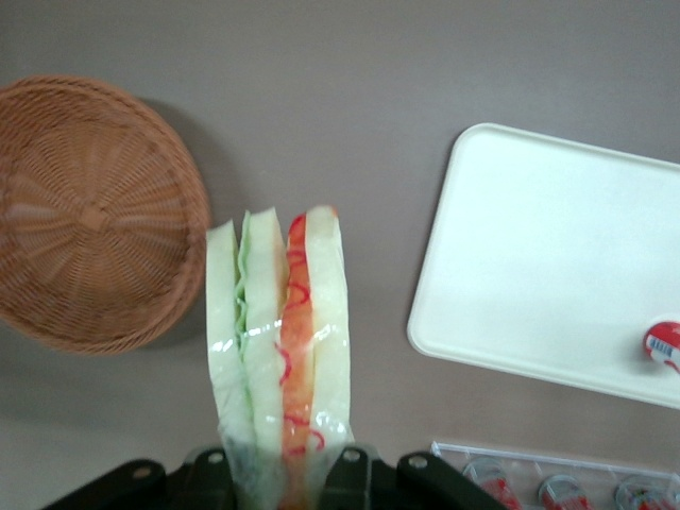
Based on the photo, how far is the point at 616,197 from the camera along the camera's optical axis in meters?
0.44

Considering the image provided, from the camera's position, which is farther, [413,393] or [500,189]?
[413,393]

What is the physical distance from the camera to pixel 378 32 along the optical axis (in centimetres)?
42.5

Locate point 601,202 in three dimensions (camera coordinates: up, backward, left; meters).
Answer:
(0.063, -0.443, -0.281)

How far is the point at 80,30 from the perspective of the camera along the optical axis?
0.44 m

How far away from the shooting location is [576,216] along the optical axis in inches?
17.62

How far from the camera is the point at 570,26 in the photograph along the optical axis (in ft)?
1.36

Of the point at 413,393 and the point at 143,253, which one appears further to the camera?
the point at 413,393

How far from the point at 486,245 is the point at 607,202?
136mm

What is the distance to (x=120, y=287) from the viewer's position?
0.48m

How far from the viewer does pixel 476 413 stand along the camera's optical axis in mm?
502

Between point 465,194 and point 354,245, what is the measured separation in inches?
5.30

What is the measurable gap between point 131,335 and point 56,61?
1.016 ft

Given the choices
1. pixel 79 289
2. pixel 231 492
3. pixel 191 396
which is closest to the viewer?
pixel 231 492

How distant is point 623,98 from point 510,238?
18.1cm

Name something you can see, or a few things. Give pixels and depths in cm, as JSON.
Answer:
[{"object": "sandwich", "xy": [278, 340], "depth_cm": 10.7}]

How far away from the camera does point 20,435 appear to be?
21.42 inches

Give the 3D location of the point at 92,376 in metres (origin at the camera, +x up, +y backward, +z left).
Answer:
(-0.148, -0.521, 0.318)
